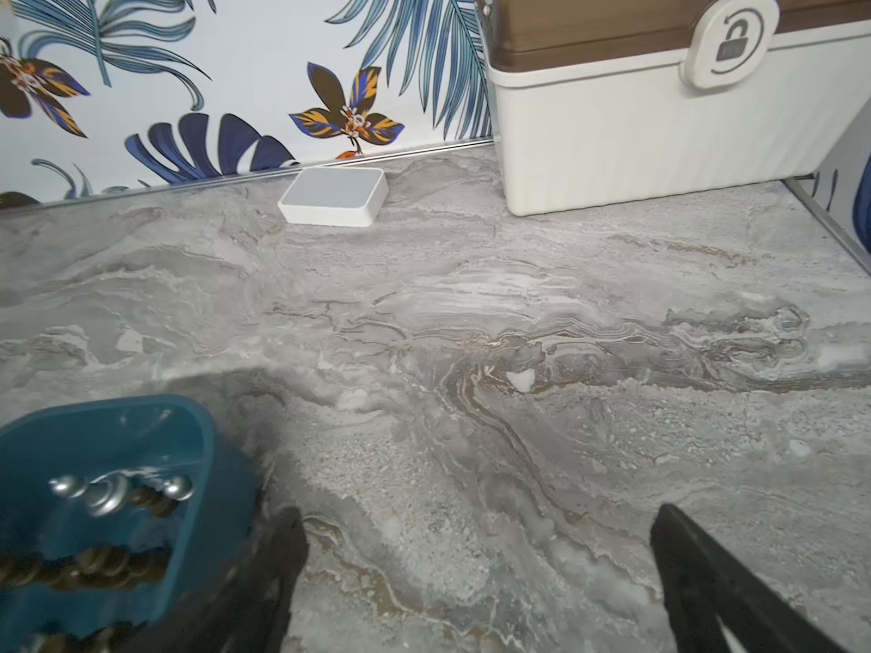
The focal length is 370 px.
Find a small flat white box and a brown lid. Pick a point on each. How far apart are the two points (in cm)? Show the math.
Small flat white box: at (336, 194), depth ~ 40.2 cm
Brown lid: at (596, 30), depth ~ 25.6 cm
Difference across the image ~ 24.9 cm
Depth difference = 40.2 - 25.6 = 14.6 cm
Straight-line distance = sqrt(difference across the image**2 + depth difference**2) = sqrt(24.9**2 + 14.6**2) = 28.9 cm
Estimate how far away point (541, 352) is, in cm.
29.3
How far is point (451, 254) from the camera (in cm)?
36.5
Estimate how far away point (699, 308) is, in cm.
30.5
